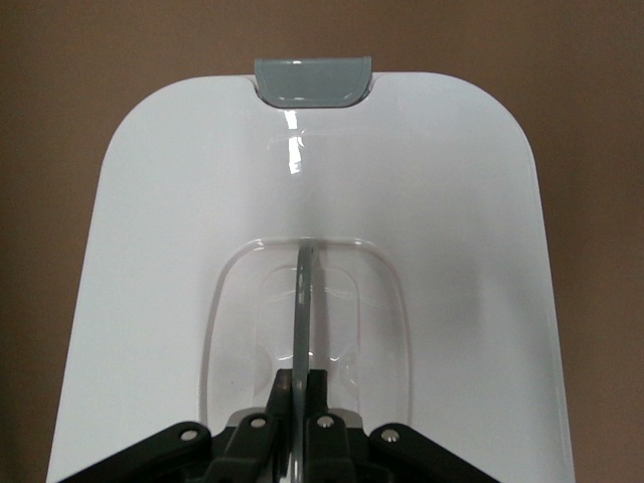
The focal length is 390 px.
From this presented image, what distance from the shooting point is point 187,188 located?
0.206 meters

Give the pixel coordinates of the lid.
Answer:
(181, 252)

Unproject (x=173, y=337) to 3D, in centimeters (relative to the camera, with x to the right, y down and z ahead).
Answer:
(-7.3, 4.4, 18.6)

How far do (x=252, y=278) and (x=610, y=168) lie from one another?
360 millimetres

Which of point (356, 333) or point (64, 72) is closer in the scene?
point (356, 333)

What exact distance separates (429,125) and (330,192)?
6.5 centimetres

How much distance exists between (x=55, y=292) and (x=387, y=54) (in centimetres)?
38.3

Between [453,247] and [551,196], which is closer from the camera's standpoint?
[453,247]

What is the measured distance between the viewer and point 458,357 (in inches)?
7.23

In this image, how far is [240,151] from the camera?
0.210m

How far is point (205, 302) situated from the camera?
0.195 m

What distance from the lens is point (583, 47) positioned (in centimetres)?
34.9

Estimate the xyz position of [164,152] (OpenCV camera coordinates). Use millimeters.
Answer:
(-85, -50, 207)

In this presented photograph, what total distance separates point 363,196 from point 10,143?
1.132 feet

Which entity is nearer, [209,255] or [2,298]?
[209,255]

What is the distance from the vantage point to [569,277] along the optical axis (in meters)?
0.381

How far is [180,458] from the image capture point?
102 mm

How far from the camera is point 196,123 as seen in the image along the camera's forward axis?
0.691ft
